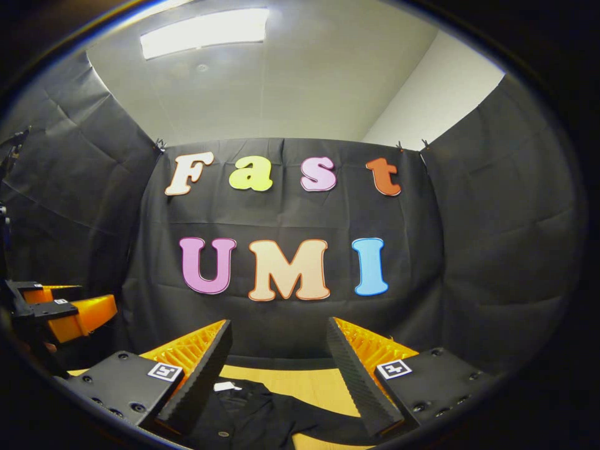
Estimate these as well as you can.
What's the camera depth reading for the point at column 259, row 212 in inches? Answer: 39.7 in
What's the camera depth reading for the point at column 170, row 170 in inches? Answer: 41.1 in
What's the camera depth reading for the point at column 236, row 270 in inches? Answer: 34.7 in
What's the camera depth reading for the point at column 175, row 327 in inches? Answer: 30.0 in
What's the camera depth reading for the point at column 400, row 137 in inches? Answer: 66.3 in
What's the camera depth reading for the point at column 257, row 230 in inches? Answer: 37.7 in
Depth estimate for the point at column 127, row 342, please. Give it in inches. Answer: 24.0 in
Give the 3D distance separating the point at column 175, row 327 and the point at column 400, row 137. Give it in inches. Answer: 95.2 in
